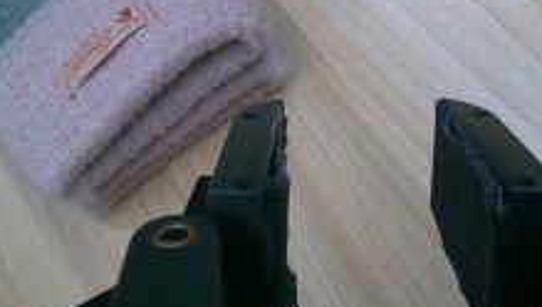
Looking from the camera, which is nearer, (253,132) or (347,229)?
(253,132)

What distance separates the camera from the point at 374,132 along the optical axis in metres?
0.164

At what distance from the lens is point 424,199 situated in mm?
156

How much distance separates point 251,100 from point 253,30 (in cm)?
2.4

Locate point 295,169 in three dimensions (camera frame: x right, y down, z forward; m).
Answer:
(0.008, 0.005, 0.166)

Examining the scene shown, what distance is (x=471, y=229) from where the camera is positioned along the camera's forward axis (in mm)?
82

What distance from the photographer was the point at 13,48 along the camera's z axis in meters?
0.167

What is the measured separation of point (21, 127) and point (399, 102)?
11.3 centimetres

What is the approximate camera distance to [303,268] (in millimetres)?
157

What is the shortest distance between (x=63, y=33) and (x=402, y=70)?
0.339 ft

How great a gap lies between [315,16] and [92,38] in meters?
0.071

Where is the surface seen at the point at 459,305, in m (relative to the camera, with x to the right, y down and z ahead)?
(0.051, 0.041, 0.146)

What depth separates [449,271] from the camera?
149mm

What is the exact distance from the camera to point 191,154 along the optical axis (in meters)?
0.173

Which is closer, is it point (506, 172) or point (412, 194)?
point (506, 172)

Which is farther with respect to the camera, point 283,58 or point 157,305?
point 283,58

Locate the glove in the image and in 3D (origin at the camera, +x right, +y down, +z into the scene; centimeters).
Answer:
[75, 21], at (-5.7, -3.9, 16.1)

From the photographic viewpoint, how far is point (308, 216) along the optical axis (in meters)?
0.161
